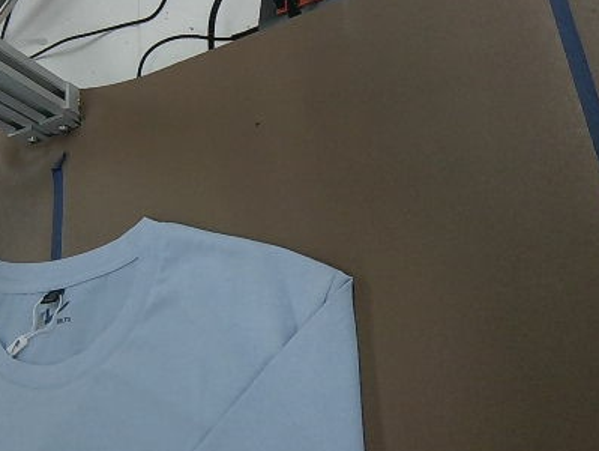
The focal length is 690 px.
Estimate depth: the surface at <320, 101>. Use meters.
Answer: 0.482 m
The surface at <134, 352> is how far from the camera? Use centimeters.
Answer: 48.5 cm
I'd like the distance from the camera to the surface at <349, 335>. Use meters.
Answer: 0.419 m
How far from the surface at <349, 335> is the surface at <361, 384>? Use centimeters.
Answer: 2.8 cm
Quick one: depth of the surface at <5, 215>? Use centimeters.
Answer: 57.7 cm
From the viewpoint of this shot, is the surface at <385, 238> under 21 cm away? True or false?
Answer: false
